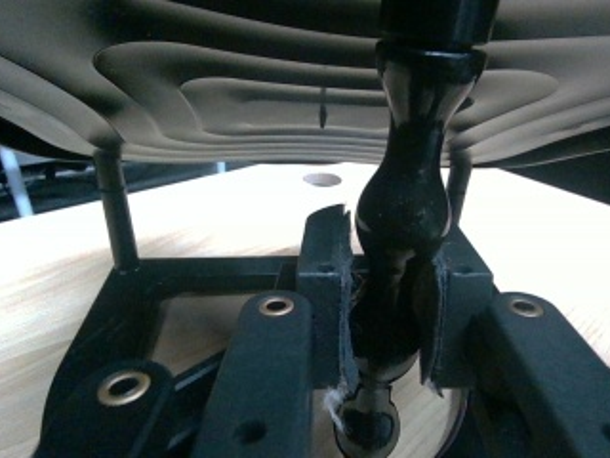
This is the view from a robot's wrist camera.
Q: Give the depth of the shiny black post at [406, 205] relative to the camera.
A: I'd estimate 76 mm.
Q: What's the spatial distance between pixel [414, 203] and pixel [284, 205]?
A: Roughly 380 mm in a straight line.
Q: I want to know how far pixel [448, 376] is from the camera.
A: It's 82 mm away.
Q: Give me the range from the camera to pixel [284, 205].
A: Estimated at 454 mm.
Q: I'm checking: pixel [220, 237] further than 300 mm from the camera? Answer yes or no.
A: Yes
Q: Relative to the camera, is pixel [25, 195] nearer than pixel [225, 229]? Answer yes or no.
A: No
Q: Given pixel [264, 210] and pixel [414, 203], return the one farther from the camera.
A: That would be pixel [264, 210].
